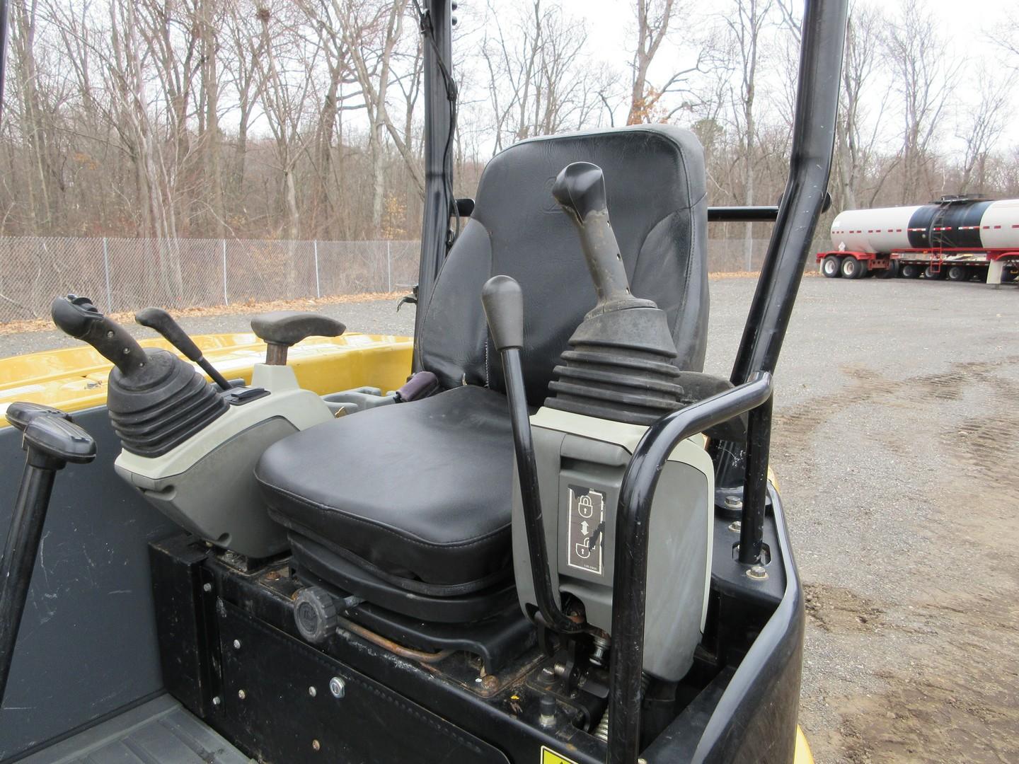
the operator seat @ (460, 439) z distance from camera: 1.39 m
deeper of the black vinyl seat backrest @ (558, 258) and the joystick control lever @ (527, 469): the black vinyl seat backrest
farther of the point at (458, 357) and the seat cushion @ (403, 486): the point at (458, 357)
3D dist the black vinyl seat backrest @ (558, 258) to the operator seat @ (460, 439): 0.41 m
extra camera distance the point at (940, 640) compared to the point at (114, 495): 0.79 m
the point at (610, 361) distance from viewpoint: 0.94 m
